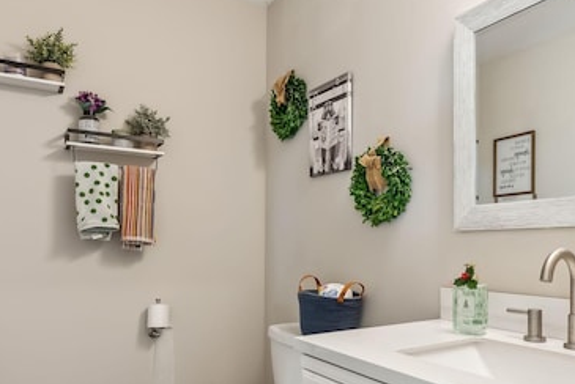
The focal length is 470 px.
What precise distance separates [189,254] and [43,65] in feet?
3.39

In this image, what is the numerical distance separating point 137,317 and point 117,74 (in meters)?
1.15

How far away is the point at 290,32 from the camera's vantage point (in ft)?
8.25

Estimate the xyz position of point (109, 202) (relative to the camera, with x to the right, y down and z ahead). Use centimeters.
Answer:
(-76, 5, 207)

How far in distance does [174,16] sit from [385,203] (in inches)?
60.6

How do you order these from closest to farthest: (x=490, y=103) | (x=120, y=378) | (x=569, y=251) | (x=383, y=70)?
(x=569, y=251) < (x=490, y=103) < (x=383, y=70) < (x=120, y=378)

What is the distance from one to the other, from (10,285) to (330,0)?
1.86 meters

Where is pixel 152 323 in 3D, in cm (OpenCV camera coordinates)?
(-64, 63, 218)

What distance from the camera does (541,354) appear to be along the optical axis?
101 cm

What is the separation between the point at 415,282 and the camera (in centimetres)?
160

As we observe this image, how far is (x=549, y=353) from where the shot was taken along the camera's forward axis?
1.00 metres

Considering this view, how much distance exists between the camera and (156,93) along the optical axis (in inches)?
94.9

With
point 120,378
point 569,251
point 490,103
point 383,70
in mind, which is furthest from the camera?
point 120,378

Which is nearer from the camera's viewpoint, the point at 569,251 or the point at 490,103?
the point at 569,251

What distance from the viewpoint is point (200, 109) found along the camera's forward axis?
2520 mm

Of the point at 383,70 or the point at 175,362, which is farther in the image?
the point at 175,362

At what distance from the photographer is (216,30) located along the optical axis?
2.62 meters

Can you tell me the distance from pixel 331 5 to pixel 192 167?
1.01m

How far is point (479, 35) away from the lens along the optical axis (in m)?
1.46

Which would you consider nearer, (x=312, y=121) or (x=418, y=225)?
(x=418, y=225)

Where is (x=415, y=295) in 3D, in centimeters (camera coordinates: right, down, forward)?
(45, 37, 159)

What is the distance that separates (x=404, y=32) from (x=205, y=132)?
46.2 inches

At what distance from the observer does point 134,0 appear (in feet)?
7.95
